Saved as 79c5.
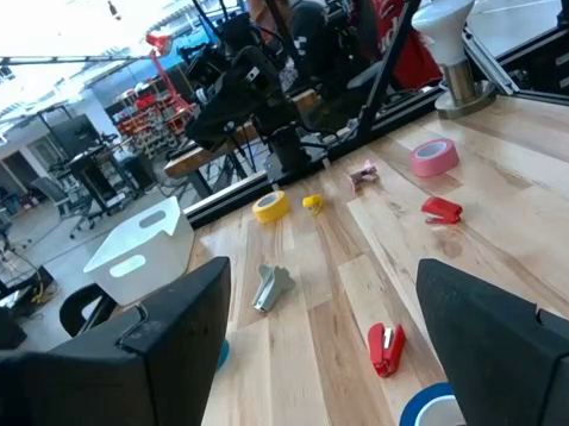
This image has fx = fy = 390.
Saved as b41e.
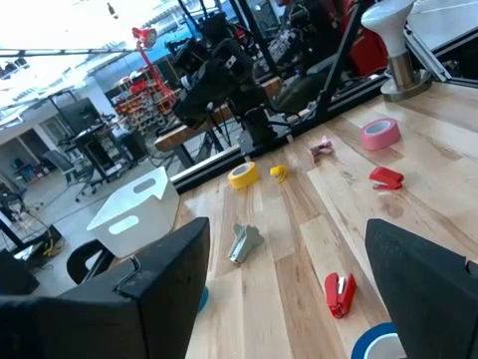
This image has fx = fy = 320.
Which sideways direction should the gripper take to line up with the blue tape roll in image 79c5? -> right
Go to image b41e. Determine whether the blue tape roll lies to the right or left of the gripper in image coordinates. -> right
